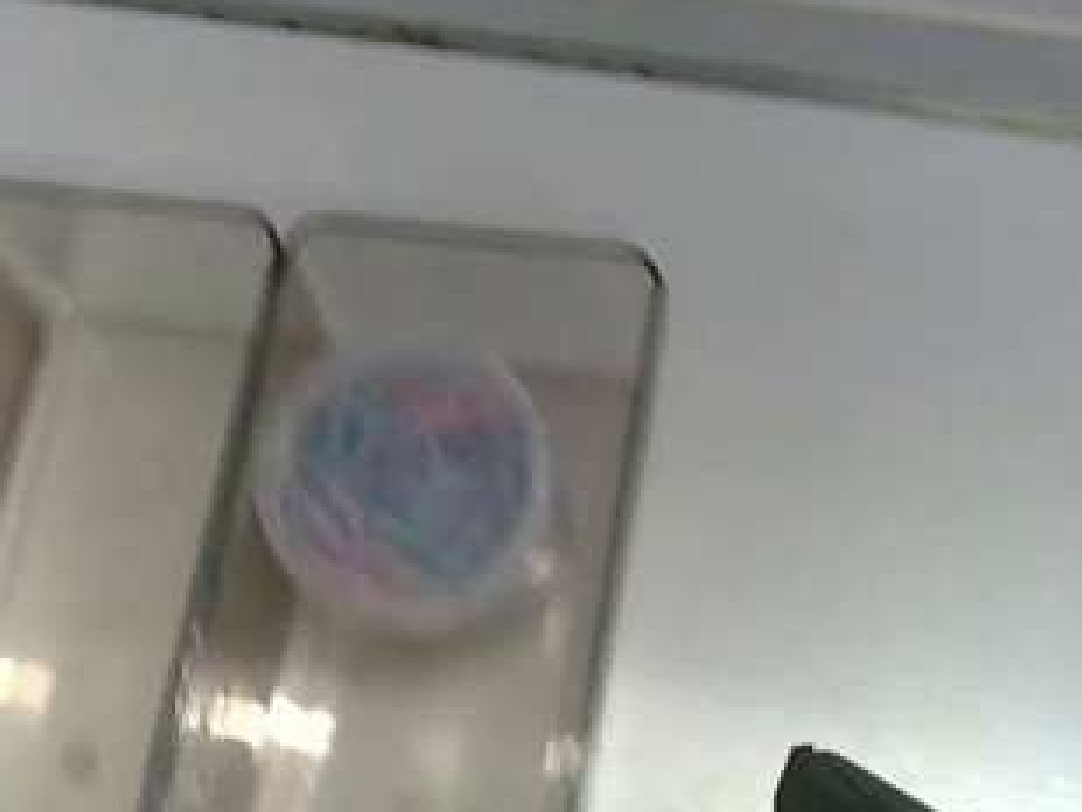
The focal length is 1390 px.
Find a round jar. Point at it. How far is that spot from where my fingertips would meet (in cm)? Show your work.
Where the fingertips would meet: pixel (378, 791), depth ~ 14.9 cm
Round jar: pixel (404, 481), depth ~ 28.3 cm
Ahead = object depth - fingertip depth = 28.3 - 14.9 = 13.4 cm
Right of the fingertips ~ 0.1 cm
Down from the fingertips ~ -4.6 cm
Straight-line distance = sqrt(ahead**2 + right**2 + down**2) = sqrt(13.4**2 + 0.1**2 + (-4.6)**2) = 14.2 cm
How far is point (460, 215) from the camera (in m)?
0.345
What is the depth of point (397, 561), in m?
0.278
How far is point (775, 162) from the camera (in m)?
0.339
